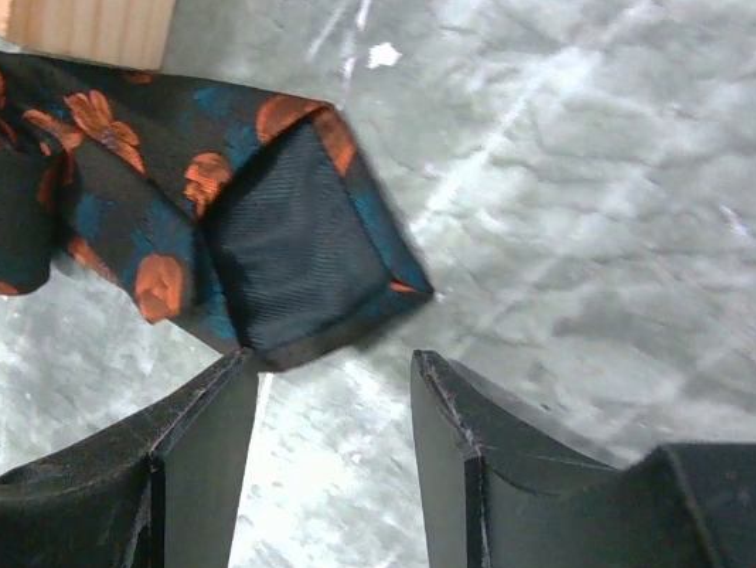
- What's the depth to the partitioned wooden tray @ (81, 4), in millimetres? Answer in a sentence.
- It's about 160 mm away.
- Measure the sideways offset of the partitioned wooden tray @ (81, 4) from the jaws. (Unit: millimetres) Tell me briefly.
- Should be 67 mm left.
